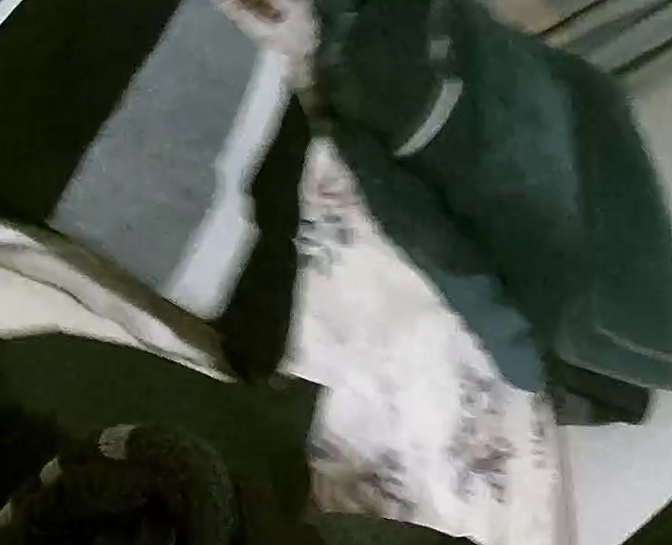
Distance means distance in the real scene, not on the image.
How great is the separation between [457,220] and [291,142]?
29.5cm

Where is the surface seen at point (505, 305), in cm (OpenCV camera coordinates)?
(21.9, 3.8, 70.9)

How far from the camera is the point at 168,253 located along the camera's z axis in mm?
265

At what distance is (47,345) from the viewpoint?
239 mm

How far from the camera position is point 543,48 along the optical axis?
971mm

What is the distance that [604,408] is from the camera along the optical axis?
949mm

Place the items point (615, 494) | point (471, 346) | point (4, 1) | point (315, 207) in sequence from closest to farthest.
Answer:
1. point (4, 1)
2. point (315, 207)
3. point (471, 346)
4. point (615, 494)

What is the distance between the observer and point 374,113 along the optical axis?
0.58m

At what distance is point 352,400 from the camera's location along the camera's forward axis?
463 mm

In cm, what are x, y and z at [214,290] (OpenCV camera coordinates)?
(-6.1, 0.9, 28.5)

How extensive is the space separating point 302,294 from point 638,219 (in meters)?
0.68

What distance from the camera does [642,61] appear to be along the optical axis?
136.7cm

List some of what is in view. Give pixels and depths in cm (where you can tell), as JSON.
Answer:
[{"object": "black garment", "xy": [43, 430]}, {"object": "dark teal garment", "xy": [502, 178], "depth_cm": 62.2}]

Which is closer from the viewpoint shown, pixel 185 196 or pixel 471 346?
pixel 185 196

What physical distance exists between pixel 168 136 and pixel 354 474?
11.37 inches

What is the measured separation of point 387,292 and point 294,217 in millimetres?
236

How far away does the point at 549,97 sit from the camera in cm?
75.6

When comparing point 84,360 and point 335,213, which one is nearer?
point 84,360
